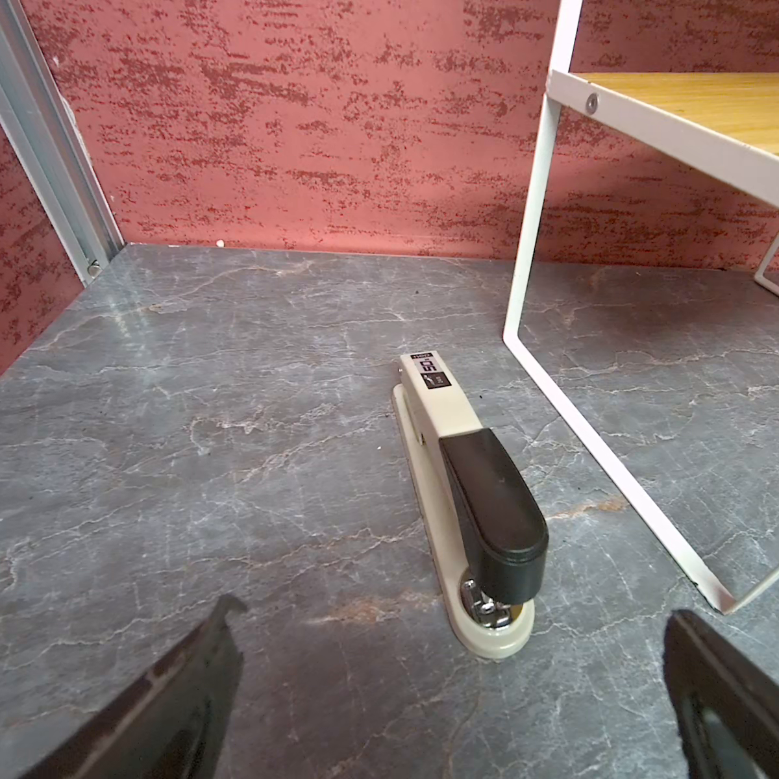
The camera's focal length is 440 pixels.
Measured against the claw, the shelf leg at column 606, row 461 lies right.
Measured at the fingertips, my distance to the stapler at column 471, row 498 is 7.0 cm.
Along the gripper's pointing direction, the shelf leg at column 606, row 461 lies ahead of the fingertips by 14.7 cm.
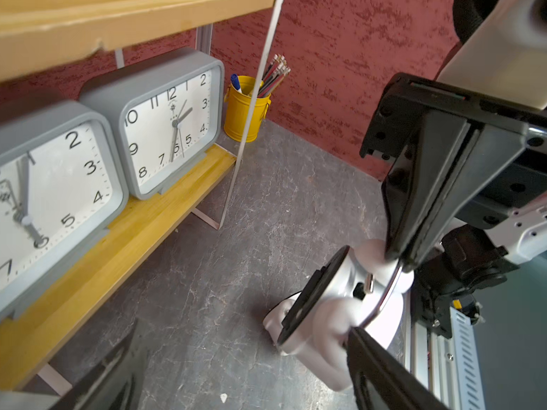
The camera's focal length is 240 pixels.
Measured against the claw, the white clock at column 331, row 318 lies right.
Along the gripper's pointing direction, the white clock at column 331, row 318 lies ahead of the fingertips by 2.4 cm.
